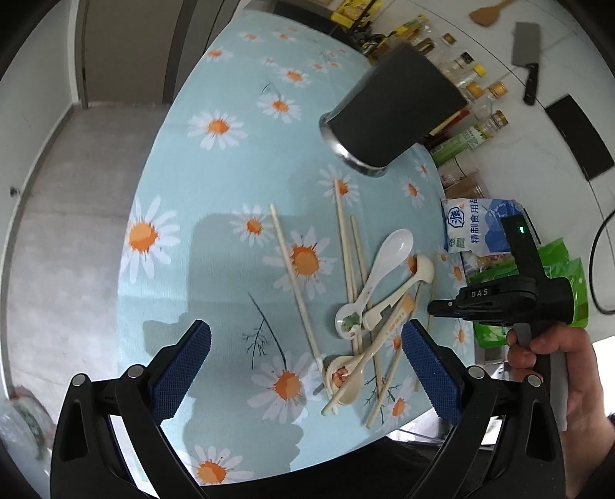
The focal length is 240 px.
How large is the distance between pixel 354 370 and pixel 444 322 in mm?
192

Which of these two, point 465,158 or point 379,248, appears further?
point 465,158

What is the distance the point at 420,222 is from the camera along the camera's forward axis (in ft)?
1.070

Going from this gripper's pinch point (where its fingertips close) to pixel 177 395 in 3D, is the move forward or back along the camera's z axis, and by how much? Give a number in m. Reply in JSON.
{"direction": "back", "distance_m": 0.061}

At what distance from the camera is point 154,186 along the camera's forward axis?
0.514 feet

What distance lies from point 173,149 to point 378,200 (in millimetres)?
242

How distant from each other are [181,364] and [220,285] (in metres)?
0.090

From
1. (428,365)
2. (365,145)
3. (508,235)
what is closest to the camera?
(428,365)

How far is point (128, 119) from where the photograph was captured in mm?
945

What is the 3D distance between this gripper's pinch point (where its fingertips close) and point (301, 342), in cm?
6.1

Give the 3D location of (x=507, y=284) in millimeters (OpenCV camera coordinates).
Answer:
(177, 25, 156)

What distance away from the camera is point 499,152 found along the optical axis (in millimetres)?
340

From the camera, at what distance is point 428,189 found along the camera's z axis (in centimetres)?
38.0

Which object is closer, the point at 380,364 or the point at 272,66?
the point at 380,364

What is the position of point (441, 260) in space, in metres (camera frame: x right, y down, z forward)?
(0.206, 0.006, 0.328)

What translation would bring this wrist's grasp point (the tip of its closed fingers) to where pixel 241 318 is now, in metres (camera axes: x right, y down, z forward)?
(-0.049, 0.010, 0.034)

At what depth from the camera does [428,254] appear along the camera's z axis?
31.1 cm

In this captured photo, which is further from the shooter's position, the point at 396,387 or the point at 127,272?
the point at 396,387

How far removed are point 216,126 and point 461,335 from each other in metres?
0.436

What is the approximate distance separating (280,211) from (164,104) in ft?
5.059

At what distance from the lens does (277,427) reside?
0.148 meters

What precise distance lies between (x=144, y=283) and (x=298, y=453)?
179 mm

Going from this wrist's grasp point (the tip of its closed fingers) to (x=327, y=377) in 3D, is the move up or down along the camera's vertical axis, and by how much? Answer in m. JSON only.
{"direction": "down", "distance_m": 0.064}

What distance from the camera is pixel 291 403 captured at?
0.160 m

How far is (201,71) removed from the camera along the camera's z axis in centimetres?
21.4

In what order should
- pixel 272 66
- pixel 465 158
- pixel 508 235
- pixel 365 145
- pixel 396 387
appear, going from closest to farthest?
1. pixel 508 235
2. pixel 396 387
3. pixel 365 145
4. pixel 272 66
5. pixel 465 158

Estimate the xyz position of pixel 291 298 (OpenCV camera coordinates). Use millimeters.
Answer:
(-14, 34, 189)
